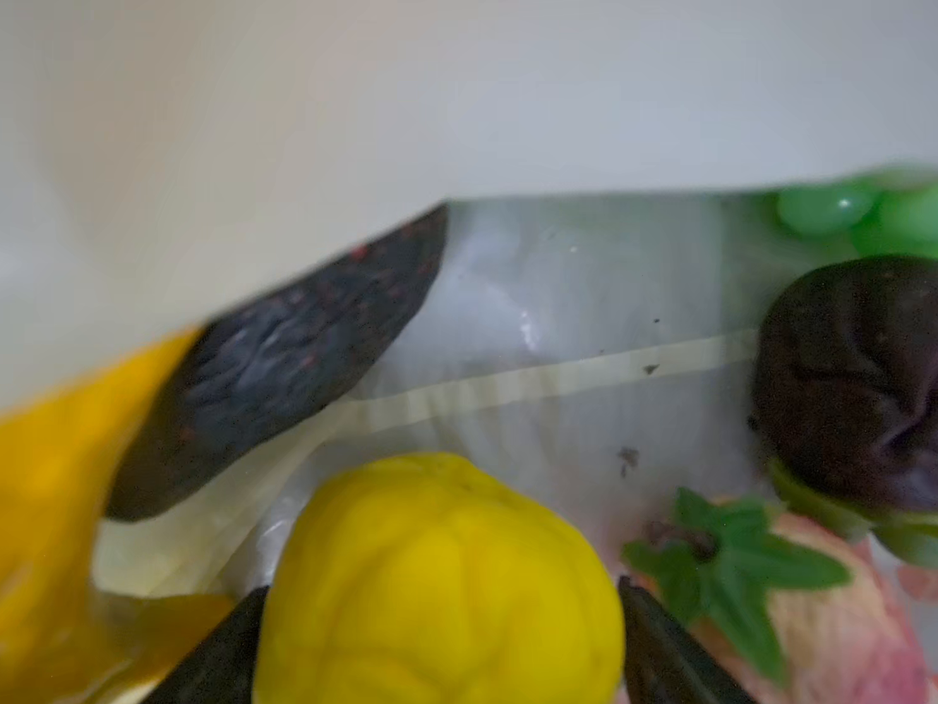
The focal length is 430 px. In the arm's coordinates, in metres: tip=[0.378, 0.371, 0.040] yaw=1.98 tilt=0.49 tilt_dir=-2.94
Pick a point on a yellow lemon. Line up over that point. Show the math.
Yellow lemon: pixel (444, 622)
Where the gripper would land: (430, 568)
Error right in the picture ≈ -0.002 m
Error up in the picture ≈ 0.013 m (as if seen from straight overhead; perspective puts the point's pixel below the landing spot)
Picture right, in the arm's axes = (cos(yaw), sin(yaw)) = (cos(1.98), sin(1.98)) = (-0.398, 0.917)
Picture up, in the arm's axes = (-sin(yaw), cos(yaw)) = (-0.917, -0.398)
Move = error right × picture right + error up × picture up = -0.002 × (-0.398, 0.917) + 0.013 × (-0.917, -0.398) = (-0.011, -0.007) m
New position = tip + move = (0.378, 0.371) + (-0.011, -0.007) = (0.367, 0.364) m
Length of the move = √((-0.011)² + (-0.007)²) = 0.013 m
Lined up before moving (within 0.02 m)? 0.013 < 0.02, so yes
